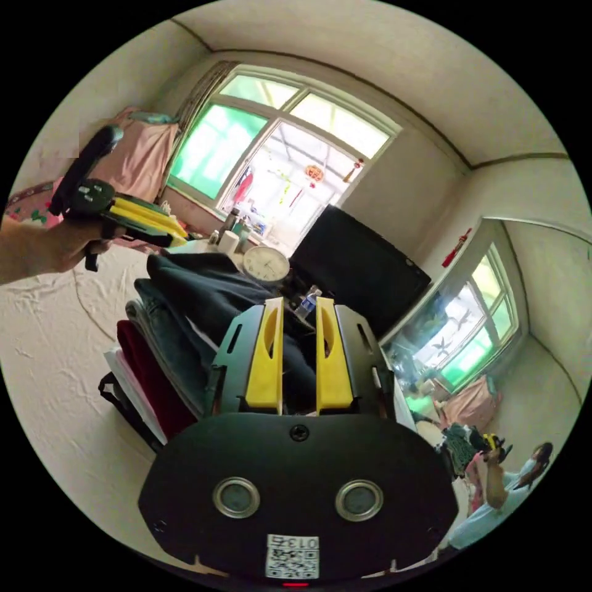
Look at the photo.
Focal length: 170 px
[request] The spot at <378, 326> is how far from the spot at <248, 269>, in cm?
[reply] 84.9 cm
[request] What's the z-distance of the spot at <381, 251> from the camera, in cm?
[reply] 89.2 cm
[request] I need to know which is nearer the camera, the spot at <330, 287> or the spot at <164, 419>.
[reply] The spot at <164, 419>
